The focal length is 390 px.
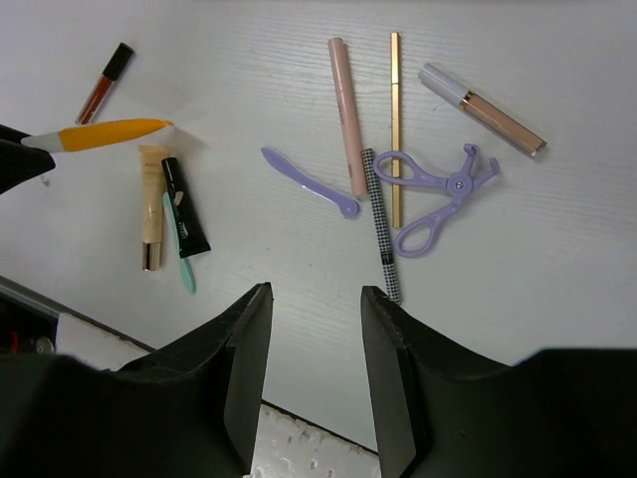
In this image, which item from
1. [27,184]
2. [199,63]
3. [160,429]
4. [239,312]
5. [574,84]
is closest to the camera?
[160,429]

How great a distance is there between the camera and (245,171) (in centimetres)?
36.4

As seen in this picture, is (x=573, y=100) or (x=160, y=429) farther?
(x=573, y=100)

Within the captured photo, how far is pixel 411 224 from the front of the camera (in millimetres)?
308

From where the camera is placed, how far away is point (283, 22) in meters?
0.341

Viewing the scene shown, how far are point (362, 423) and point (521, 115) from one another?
278 millimetres

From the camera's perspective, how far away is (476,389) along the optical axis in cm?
4.4

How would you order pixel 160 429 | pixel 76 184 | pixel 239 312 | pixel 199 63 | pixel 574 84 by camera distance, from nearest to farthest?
pixel 160 429 < pixel 239 312 < pixel 574 84 < pixel 199 63 < pixel 76 184

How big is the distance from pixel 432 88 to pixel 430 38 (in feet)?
0.128

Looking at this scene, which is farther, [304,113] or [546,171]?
[304,113]

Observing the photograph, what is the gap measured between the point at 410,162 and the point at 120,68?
0.320 meters

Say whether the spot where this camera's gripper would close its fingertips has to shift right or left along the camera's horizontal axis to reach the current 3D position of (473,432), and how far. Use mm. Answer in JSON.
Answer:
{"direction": "right", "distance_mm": 19}

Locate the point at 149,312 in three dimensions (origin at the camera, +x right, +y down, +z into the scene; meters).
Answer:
(-0.177, 0.080, 0.419)

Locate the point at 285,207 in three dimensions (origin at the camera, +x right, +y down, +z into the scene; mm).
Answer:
(-27, -27, 351)

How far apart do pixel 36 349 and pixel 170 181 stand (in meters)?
0.307

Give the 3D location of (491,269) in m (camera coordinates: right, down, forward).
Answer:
(0.132, 0.024, 0.293)

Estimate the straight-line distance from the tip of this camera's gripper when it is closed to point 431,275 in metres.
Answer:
0.185

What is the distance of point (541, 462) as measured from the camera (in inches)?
1.33

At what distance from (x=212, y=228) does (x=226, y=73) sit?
0.481ft

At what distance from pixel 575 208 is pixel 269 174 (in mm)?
241

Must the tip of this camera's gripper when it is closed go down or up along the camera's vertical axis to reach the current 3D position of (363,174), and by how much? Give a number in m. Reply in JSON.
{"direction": "up", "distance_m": 0.071}

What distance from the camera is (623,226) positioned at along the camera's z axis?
0.857ft

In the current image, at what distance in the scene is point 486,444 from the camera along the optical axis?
0.146 feet

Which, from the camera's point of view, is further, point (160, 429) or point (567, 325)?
point (567, 325)

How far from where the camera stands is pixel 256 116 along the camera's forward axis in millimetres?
356

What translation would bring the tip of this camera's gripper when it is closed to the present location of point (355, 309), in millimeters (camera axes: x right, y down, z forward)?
(35, 40, 184)

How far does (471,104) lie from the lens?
0.281 meters
